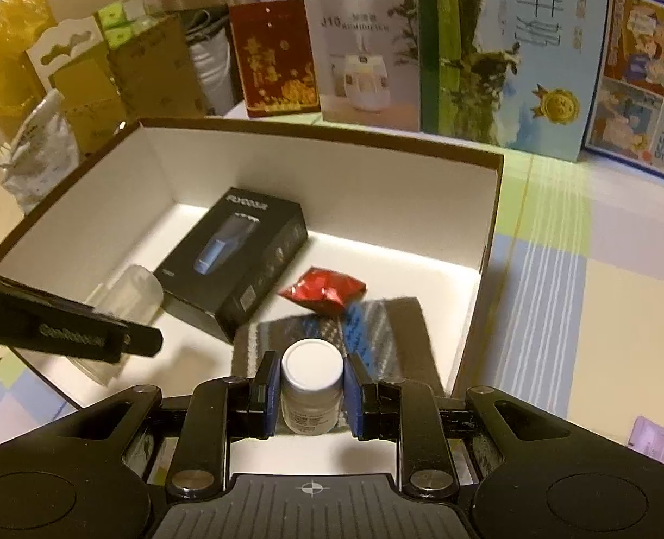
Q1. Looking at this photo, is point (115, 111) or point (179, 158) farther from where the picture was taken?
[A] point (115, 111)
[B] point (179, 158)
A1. [A] point (115, 111)

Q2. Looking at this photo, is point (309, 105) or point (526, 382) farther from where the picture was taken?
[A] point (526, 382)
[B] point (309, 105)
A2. [B] point (309, 105)

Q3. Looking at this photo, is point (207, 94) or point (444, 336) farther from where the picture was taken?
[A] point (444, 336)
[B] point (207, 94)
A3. [B] point (207, 94)

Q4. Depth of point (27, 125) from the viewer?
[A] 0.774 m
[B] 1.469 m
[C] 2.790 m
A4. [A] 0.774 m

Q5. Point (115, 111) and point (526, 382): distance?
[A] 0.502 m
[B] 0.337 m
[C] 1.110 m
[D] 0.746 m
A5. [C] 1.110 m

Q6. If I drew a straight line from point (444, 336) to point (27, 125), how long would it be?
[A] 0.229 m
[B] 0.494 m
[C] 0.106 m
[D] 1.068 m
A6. [D] 1.068 m

